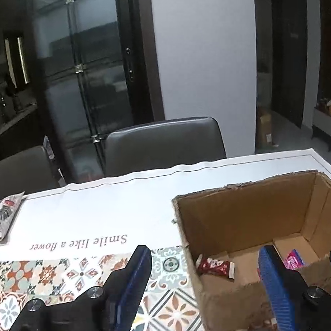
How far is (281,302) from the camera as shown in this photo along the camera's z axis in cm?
6.6

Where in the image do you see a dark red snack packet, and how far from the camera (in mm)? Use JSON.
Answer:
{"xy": [215, 267], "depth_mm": 312}

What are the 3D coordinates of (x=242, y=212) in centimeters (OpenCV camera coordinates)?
(11.4, 7.0, 31.1)

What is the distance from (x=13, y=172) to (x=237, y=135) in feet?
4.319

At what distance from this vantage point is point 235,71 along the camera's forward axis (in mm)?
1235

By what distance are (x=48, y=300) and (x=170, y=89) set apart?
1.215 m

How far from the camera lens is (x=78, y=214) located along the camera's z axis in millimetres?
546

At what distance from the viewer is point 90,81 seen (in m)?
1.338

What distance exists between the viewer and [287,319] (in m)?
0.057

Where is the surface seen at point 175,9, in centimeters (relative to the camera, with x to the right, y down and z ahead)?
(1.3, -88.7, 104.3)

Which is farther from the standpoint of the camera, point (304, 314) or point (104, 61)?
point (104, 61)

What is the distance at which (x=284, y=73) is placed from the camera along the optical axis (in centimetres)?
272.5

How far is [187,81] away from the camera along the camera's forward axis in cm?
126.7

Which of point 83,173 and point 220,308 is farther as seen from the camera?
point 83,173

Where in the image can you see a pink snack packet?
(294,259)

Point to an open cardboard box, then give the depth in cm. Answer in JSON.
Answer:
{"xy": [244, 207], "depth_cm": 30.5}

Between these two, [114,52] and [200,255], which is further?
[114,52]

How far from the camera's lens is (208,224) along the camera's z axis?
31.4 centimetres

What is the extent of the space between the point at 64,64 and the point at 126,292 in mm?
1540

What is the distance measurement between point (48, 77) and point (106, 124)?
0.553m
